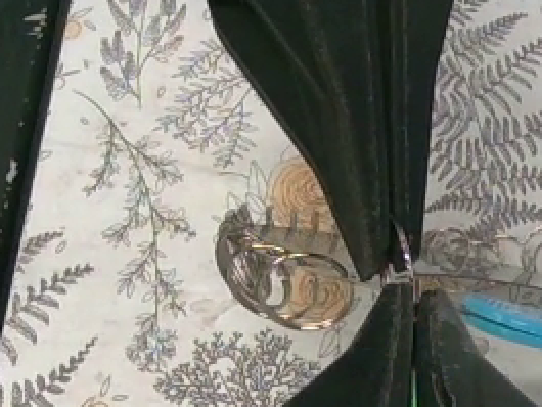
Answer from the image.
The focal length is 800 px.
The surface at 295,301 — depth? No need to be exact.
31 cm
Could you check which is nearer to the camera, the surface at 405,221 or the surface at 459,391?
the surface at 459,391
camera to the surface at 80,221 distance pls
No need to be exact.
33 cm
Quick one: depth of the surface at 84,72? No need to be exact.
36 cm
